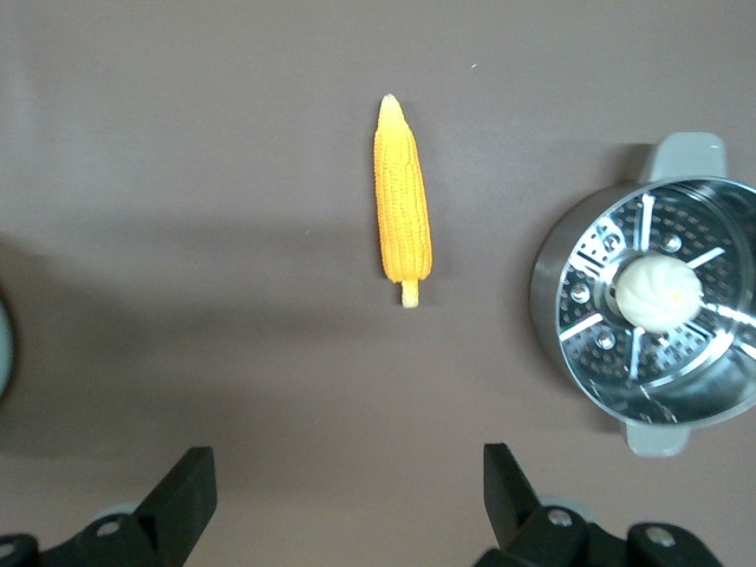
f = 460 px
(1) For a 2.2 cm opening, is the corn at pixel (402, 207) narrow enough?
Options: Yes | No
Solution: No
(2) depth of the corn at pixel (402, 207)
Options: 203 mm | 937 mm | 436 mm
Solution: 436 mm
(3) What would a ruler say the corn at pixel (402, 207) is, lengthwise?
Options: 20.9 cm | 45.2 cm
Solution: 20.9 cm
